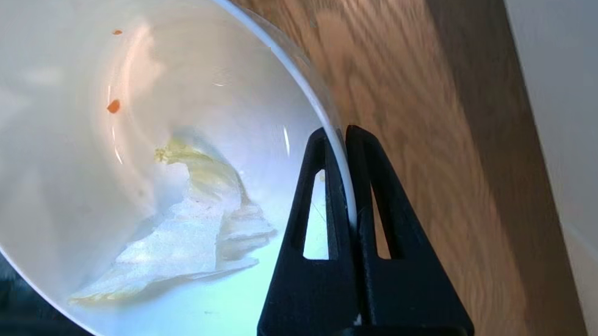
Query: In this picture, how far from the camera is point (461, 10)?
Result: approximately 17.9 inches
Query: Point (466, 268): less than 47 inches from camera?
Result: yes
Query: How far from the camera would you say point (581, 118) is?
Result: approximately 12.6 inches
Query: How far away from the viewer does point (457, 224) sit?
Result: approximately 24.7 inches
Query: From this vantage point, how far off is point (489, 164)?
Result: approximately 22.4 inches
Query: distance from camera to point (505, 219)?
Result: approximately 24.7 inches
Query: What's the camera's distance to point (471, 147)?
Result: approximately 21.8 inches
